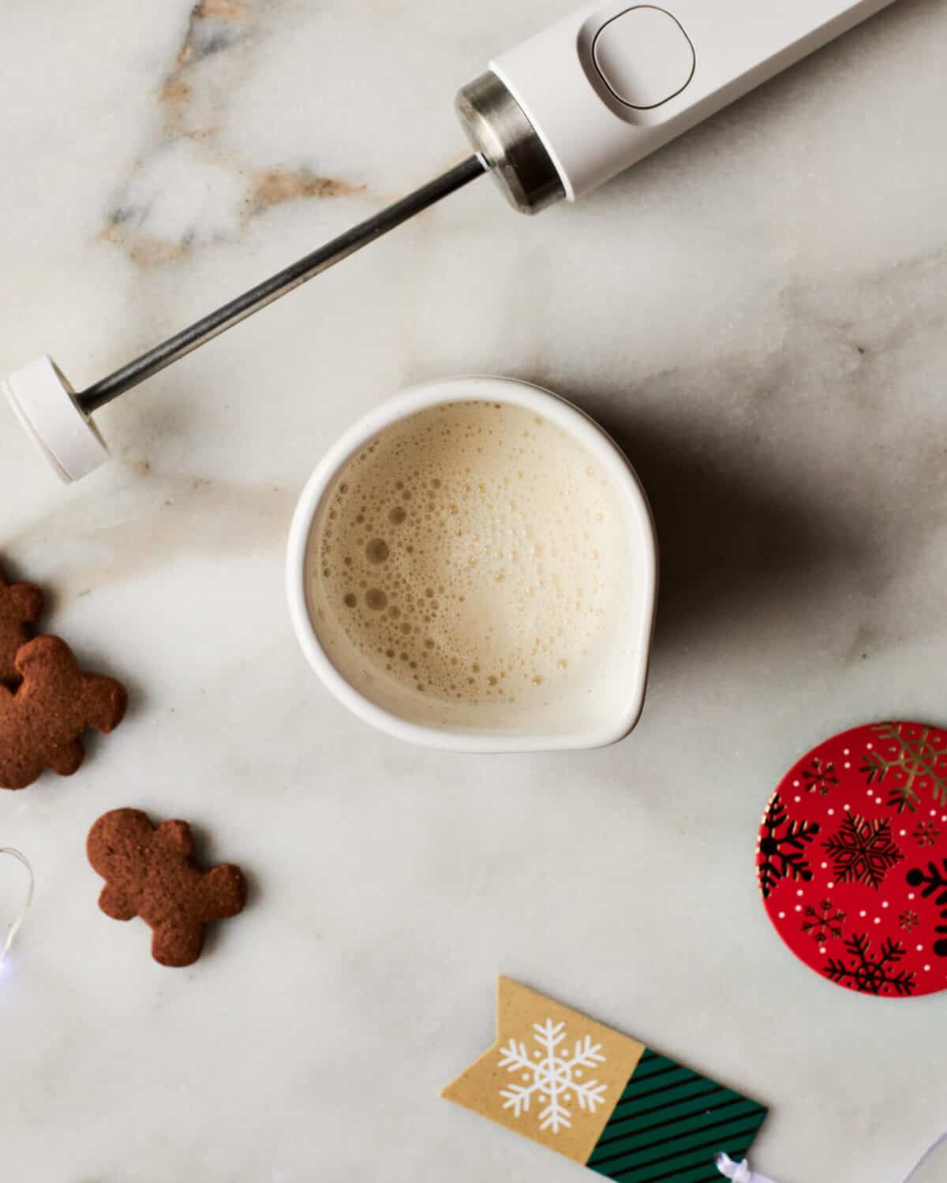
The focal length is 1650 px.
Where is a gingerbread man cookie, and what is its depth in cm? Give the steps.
Pixel: (161, 882)
Endpoints: (96, 822), (207, 924)
Size in pixels = √((207 − 96)² + (924 − 822)²) = 151 px
Physical size ≈ 3.8 cm
Depth = focal length × physical size ÷ size in pixels = 1650 × 3.8 ÷ 151 = 41.5 cm
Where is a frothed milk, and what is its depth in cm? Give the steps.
Pixel: (471, 565)
Endpoints: (341, 669), (597, 466)
Size in pixels = √((597 − 341)² + (669 − 466)²) = 327 px
Physical size ≈ 7.6 cm
Depth = focal length × physical size ÷ size in pixels = 1650 × 7.6 ÷ 327 = 38.3 cm
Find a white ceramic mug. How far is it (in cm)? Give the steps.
Pixel: (638, 612)
Endpoints: (368, 416), (606, 743)
Size in pixels = √((606 − 368)² + (743 − 416)²) = 404 px
Physical size ≈ 8.6 cm
Depth = focal length × physical size ÷ size in pixels = 1650 × 8.6 ÷ 404 = 35.1 cm
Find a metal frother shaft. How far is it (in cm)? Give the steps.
Pixel: (277, 288)
Endpoints: (78, 404), (483, 163)
Size in pixels = √((483 − 78)² + (404 − 163)²) = 471 px
Physical size ≈ 10.6 cm
Depth = focal length × physical size ÷ size in pixels = 1650 × 10.6 ÷ 471 = 37.1 cm
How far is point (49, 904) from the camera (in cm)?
42.8
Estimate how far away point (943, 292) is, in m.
0.392
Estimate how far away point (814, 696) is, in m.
0.409
